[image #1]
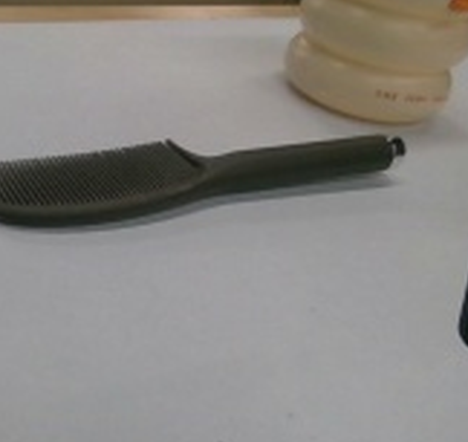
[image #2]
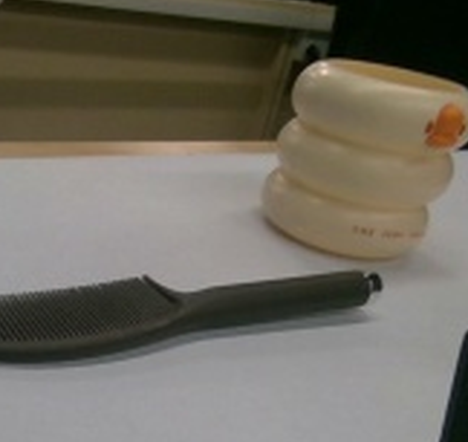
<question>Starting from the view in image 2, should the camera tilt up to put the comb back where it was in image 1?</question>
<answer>no</answer>
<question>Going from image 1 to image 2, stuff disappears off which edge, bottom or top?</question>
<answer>bottom</answer>
